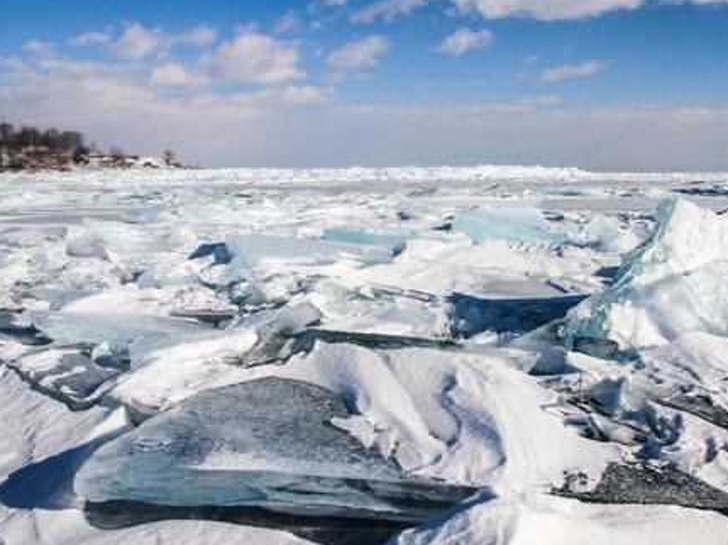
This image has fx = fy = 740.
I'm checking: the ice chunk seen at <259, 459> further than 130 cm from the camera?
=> yes
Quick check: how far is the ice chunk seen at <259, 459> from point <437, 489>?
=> 70 cm
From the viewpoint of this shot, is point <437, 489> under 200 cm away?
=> no
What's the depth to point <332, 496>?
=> 271 cm
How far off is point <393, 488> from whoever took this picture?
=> 273 cm
